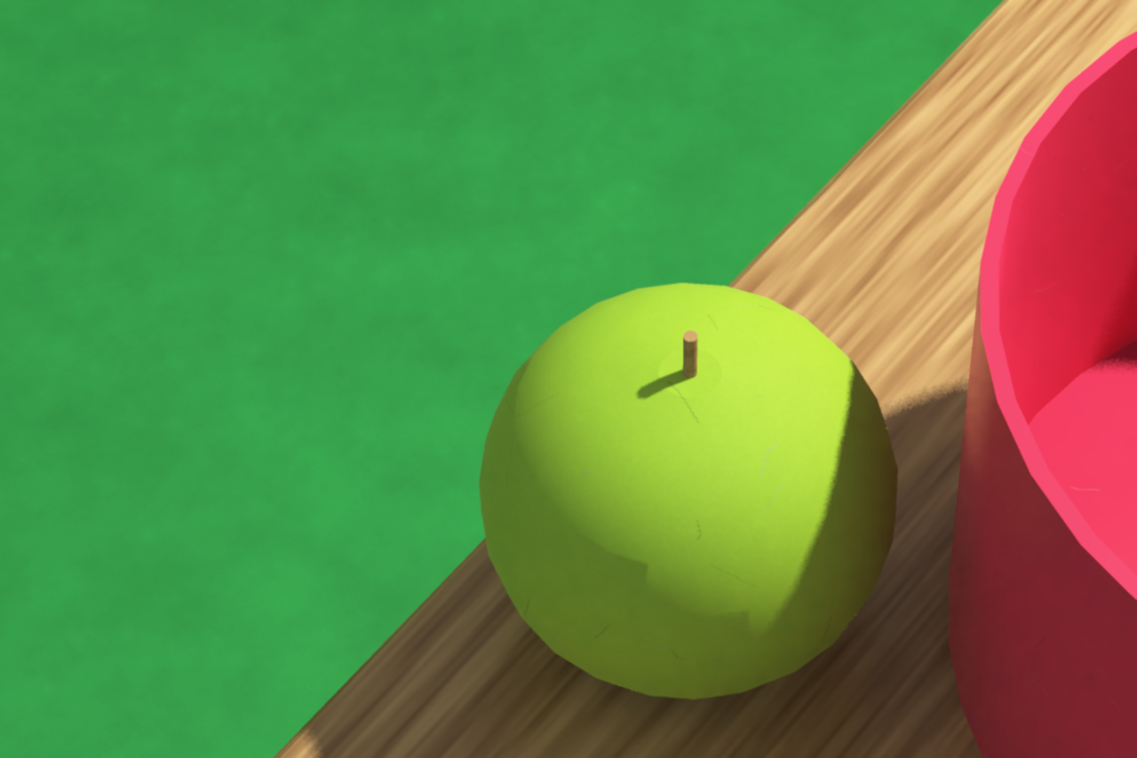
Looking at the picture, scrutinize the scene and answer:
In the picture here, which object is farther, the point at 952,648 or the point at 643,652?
the point at 952,648

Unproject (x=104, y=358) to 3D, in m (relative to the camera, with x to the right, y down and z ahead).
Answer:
(-0.245, -0.011, 1.488)

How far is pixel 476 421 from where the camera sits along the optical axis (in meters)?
1.456

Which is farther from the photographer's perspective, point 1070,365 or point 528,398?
point 1070,365

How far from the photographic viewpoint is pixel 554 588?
1.610ft

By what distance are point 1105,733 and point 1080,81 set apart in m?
0.115

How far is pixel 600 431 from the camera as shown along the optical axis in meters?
0.484

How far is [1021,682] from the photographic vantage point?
483mm

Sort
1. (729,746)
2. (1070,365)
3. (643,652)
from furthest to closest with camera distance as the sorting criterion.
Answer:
1. (1070,365)
2. (729,746)
3. (643,652)

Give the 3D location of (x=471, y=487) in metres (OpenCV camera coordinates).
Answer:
(-0.049, 0.055, 1.430)

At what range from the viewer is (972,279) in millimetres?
590

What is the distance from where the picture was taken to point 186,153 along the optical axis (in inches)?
62.03

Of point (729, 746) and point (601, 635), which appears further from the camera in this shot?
point (729, 746)

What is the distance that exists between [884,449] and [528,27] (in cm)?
115.2

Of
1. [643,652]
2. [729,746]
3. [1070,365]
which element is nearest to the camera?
[643,652]

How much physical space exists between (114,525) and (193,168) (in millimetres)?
242

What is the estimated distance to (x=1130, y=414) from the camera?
1.844 ft

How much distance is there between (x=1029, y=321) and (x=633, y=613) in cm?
10.1

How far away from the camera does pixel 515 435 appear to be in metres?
0.496

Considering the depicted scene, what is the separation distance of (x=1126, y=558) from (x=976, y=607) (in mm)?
57

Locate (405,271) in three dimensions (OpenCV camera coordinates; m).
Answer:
(-0.088, -0.058, 1.519)

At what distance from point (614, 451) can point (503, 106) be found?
3.685ft

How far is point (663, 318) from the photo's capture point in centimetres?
49.7
